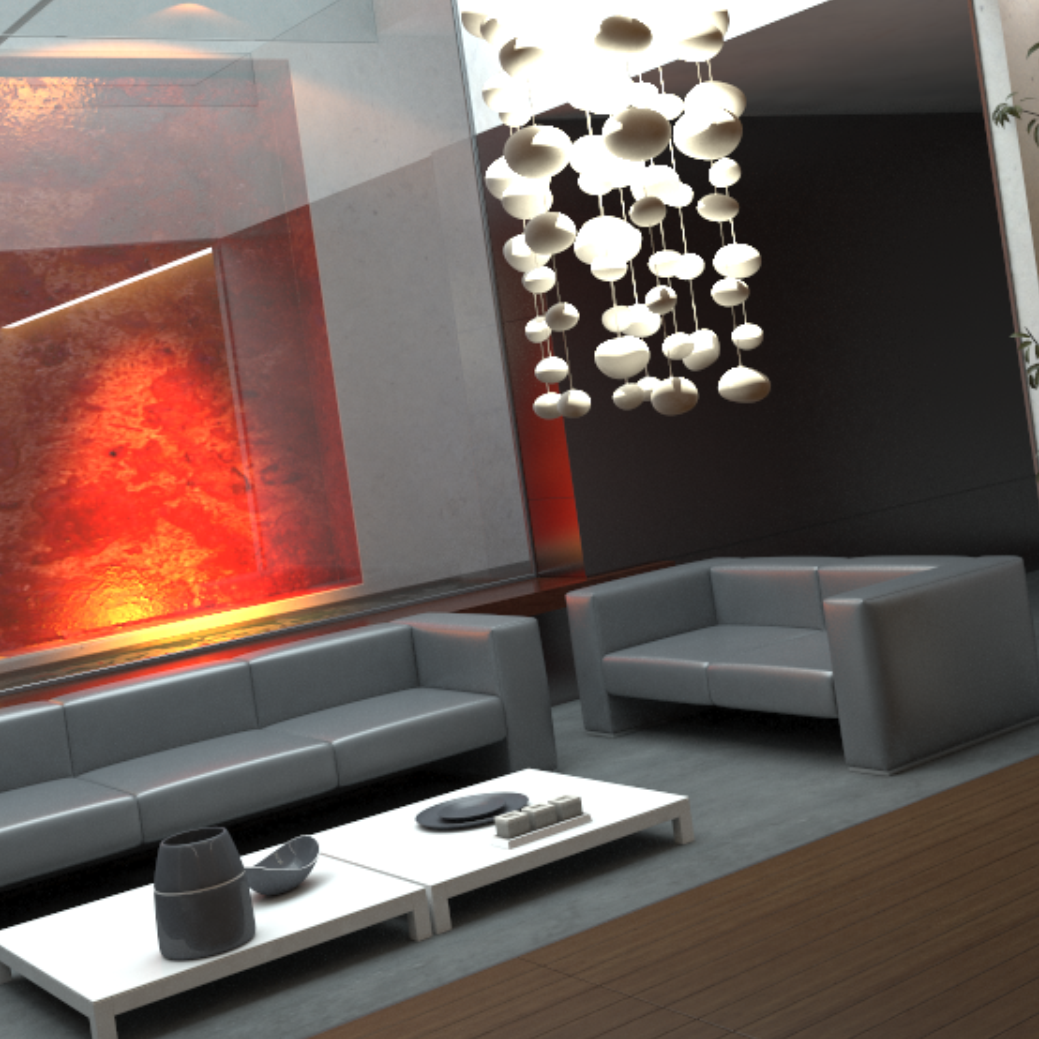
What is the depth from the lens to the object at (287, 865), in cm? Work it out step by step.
Edge pixels: (250, 888), (319, 845)
Actual span parallel to the image plane ~ 25.1 cm
Span in pixels = sqrt((319 - 250)**2 + (888 - 845)**2) = 81 px
Focal length ~ 1660 px
Distance = focal length * actual span / span in pixels = 1660 * 25.1 / 81 = 514.4 cm
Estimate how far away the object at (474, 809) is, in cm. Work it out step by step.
Edge pixels: (431, 813), (508, 796)
Actual span parallel to the image plane ~ 27.2 cm
Span in pixels = sqrt((508 - 431)**2 + (813 - 796)**2) = 79 px
Distance = focal length * actual span / span in pixels = 1660 * 27.2 / 79 = 571.5 cm
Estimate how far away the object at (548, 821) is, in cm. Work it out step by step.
Edge pixels: (495, 834), (582, 804)
Actual span parallel to the image plane ~ 29.7 cm
Span in pixels = sqrt((582 - 495)**2 + (834 - 804)**2) = 92 px
Distance = focal length * actual span / span in pixels = 1660 * 29.7 / 92 = 535.9 cm
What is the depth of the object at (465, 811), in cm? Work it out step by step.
Edge pixels: (418, 825), (527, 797)
Actual span parallel to the image plane ~ 39.0 cm
Span in pixels = sqrt((527 - 418)**2 + (825 - 797)**2) = 113 px
Distance = focal length * actual span / span in pixels = 1660 * 39.0 / 113 = 572.9 cm
